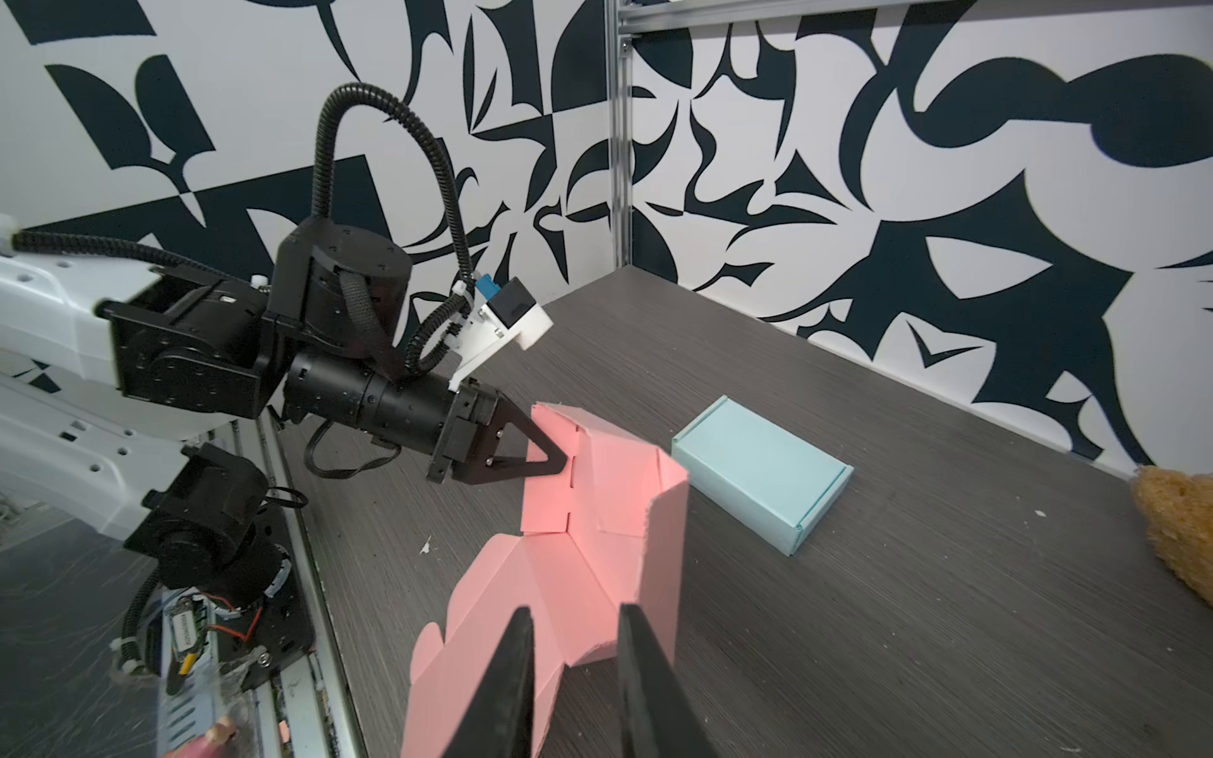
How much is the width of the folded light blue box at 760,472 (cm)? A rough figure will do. Close to 11 centimeters.
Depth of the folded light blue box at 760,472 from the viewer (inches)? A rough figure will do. It's roughly 17 inches from the lens.
